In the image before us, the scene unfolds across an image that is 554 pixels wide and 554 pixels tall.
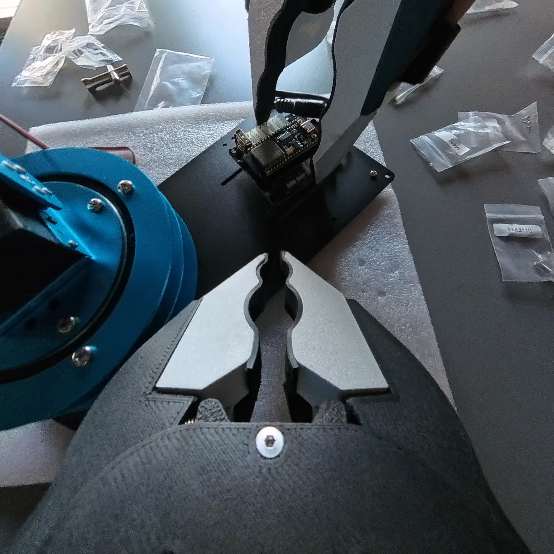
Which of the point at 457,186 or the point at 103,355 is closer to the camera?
the point at 103,355

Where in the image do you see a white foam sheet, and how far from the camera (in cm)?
[362, 269], 17.0 cm

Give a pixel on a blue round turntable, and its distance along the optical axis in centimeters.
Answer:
[153, 263], 9.5 centimeters

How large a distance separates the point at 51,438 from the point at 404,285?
0.800ft

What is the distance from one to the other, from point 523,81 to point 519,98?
2.2 cm

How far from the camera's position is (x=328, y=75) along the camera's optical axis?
0.233 m

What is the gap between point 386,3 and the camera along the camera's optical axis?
0.296ft

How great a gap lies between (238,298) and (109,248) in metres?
0.057

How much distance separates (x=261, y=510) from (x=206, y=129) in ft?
0.822

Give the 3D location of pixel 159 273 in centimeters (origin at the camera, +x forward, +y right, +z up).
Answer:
(9.3, -4.6, 0.1)

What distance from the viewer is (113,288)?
93mm

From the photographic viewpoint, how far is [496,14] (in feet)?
0.812

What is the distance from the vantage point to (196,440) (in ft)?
0.166

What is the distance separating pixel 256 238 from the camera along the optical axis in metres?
0.173

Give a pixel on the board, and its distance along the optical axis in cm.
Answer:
(279, 152), 17.0 cm

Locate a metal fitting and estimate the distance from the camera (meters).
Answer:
(105,78), 0.239 meters

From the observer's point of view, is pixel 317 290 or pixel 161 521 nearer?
pixel 161 521

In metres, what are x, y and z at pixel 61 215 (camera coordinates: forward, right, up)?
(0.104, -0.093, 0.027)

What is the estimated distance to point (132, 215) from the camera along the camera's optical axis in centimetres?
10.2

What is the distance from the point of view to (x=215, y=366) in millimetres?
70
